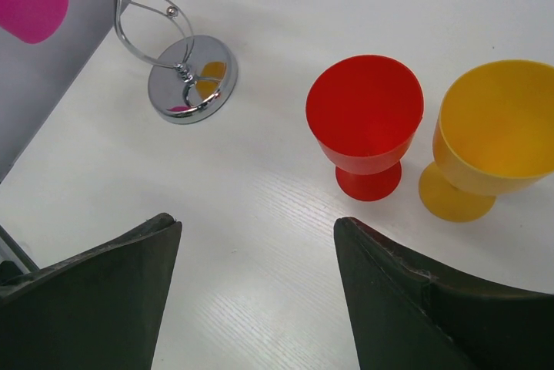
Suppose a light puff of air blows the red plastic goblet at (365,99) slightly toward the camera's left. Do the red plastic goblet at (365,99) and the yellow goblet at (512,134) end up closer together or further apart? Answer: further apart
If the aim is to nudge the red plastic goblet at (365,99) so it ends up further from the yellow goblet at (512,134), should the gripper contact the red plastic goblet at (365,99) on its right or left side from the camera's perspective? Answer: right
